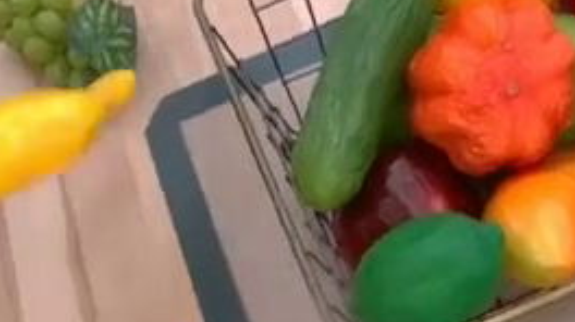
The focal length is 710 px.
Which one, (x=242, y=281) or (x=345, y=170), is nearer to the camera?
(x=345, y=170)

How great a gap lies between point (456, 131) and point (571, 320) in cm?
13.2

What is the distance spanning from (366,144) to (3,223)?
27.2cm

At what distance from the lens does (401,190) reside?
33.3cm

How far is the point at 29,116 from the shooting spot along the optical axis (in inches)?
11.15

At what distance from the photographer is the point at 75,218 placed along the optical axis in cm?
45.8

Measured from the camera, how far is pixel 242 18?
1.655 feet

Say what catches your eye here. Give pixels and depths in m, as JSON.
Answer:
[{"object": "cucumber", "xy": [373, 22], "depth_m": 0.342}]

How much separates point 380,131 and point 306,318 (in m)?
0.122

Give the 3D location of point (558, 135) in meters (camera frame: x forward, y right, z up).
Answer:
(0.315, 0.120, 0.010)

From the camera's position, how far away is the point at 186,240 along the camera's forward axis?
0.433 metres

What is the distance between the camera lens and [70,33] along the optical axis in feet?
1.541

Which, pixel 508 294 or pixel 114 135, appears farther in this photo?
pixel 114 135

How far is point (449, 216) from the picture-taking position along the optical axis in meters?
0.291

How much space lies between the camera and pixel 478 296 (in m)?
0.277

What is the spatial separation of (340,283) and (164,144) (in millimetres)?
155

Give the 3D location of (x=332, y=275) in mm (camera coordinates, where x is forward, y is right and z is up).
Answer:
(404, 26, -67)

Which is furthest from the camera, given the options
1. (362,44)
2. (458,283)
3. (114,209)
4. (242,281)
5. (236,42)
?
(236,42)
